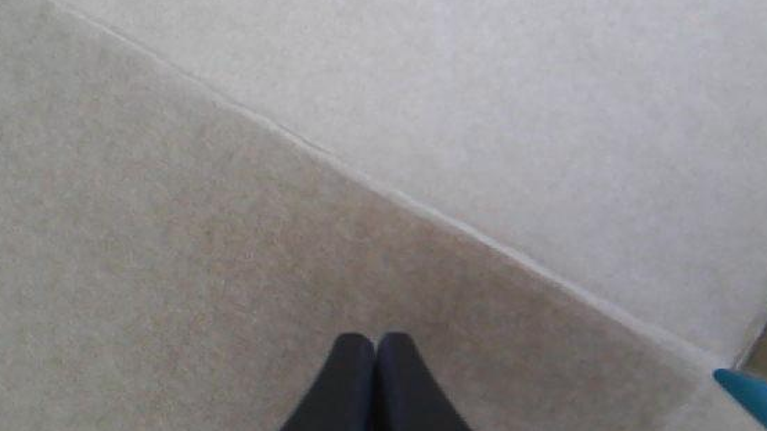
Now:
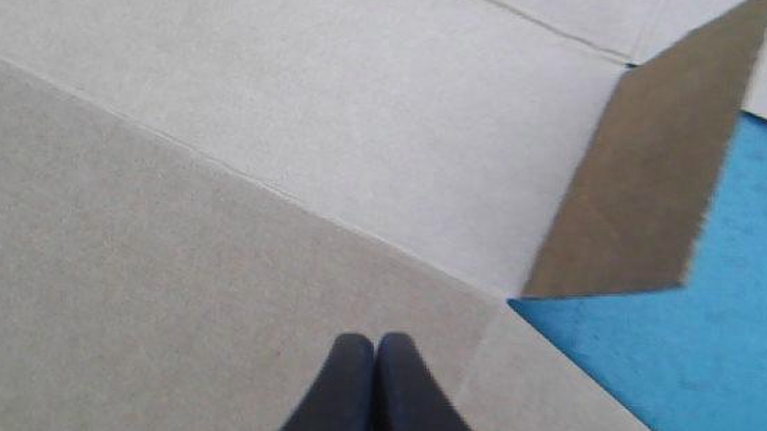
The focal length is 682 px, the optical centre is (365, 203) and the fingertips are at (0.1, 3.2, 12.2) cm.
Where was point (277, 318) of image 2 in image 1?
[300, 342]
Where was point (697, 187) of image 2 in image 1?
out of view
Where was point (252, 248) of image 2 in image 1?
[260, 230]
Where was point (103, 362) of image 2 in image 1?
[59, 368]
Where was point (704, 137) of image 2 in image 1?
out of view
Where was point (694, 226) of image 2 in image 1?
out of view
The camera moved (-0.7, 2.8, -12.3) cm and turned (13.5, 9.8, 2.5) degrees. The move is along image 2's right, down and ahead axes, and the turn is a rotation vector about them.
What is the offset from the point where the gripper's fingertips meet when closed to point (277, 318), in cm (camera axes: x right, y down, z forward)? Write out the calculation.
In image 1: (300, 342)
Lens distortion: small
Without the rotation = (300, 342) rotated by (-13.5, -9.8, -2.5) degrees = (179, 535)
Disparity in y = 535 − 318 = 217 px
Pixels from centre = 535 − 203 = 332 px
Depth = (focal length × move down − pixels from centre × move ahead) / disparity = (682 × 2.8 − 332 × (-12.3)) / 217 = (1909.6 − (-4083.6)) / 217 = 5993.2 / 217 = 27.6 cm
Right of the camera = (x − centre x) × depth / focal length = (277 − 365) × 27.6 / 682 = -3.6 cm
Down from the camera = (y − centre y) × depth / focal length = (318 − 203) × 27.6 / 682 = 4.7 cm
From the fingertips = (right, down, depth) − fingertips = (-3.6, 4.7, 27.6) − (0.1, 3.2, 12.2) = (-3.7, 1.5, 15.4) cm
If I closed now, would that point be between the fingertips? no
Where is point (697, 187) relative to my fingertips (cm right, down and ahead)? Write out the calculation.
In image 1: out of view, so can't triangulate
Depth by eye ≈ 16.9 cm
Right of the camera = (x − centre x) × depth / focal length = (697 − 365) × 16.9 / 682 = 8.2 cm
Down from the camera = (y − centre y) × depth / focal length = (187 − 203) × 16.9 / 682 = -0.4 cm
From the fingertips = (right, down, depth) − fingertips = (8.2, -0.4, 16.9) − (0.1, 3.2, 12.2) = (8.1, -3.6, 4.7) cm
If I closed now, would that point be between the fingertips? no
